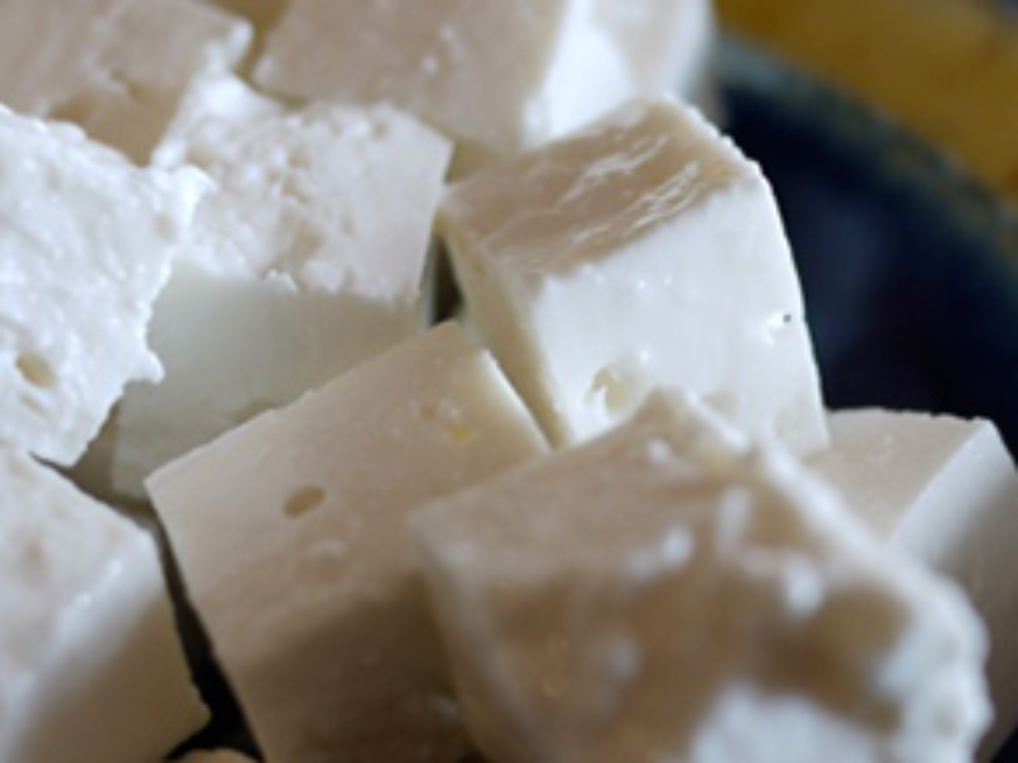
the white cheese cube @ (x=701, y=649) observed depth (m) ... 0.12
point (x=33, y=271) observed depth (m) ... 0.15
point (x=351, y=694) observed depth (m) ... 0.14
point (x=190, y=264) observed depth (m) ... 0.15
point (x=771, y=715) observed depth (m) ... 0.12
